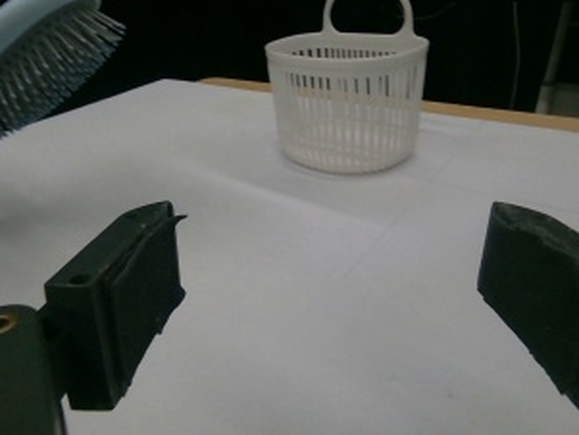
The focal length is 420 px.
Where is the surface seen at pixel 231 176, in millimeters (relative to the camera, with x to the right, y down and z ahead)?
(-50, -36, 363)

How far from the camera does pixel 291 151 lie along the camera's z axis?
14.23 inches

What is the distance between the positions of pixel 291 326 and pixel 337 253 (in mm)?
64

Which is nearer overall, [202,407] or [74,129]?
[202,407]

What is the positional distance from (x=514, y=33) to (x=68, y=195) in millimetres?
1522

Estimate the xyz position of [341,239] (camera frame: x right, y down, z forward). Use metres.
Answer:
(0.033, 0.014, 0.269)

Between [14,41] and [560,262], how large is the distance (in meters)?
0.253

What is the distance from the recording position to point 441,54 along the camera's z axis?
1.545 metres

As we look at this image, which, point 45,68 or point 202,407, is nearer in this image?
point 202,407

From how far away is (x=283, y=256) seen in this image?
0.852 ft

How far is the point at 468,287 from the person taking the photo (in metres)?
0.222

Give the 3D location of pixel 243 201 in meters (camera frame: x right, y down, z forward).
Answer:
(-0.035, -0.013, 0.324)

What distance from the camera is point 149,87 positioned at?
2.126 feet

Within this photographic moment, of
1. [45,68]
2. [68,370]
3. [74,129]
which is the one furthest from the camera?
[74,129]

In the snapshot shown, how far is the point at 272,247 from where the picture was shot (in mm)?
270

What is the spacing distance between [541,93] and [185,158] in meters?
1.452

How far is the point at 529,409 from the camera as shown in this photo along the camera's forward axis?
0.532ft

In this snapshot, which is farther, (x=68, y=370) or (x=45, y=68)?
(x=45, y=68)

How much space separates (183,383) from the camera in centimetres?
18.8

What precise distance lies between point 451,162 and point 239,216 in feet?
0.594

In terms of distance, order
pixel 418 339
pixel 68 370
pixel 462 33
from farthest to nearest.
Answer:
pixel 462 33 > pixel 418 339 > pixel 68 370

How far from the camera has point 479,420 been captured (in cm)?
16.0

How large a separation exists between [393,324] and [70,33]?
229mm
